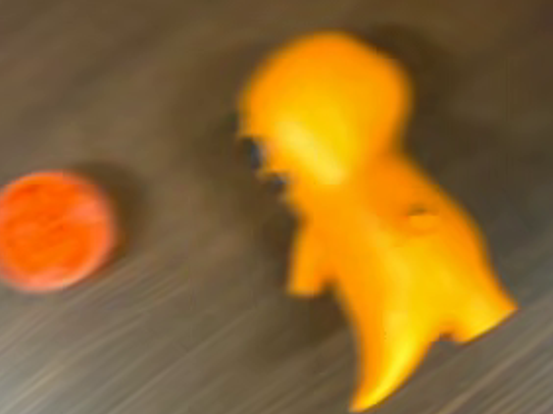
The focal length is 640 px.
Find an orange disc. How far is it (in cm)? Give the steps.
Pixel: (50, 238)
Endpoints: (22, 179), (73, 283)
Span in the image = √((73 - 22)² + (283 - 179)²) = 116 px
Physical span ≈ 5.1 cm
Distance = focal length × physical span / span in the image = 640 × 5.1 / 116 = 28.1 cm
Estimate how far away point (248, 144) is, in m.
0.301
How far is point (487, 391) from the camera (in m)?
0.298
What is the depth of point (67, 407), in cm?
30.3
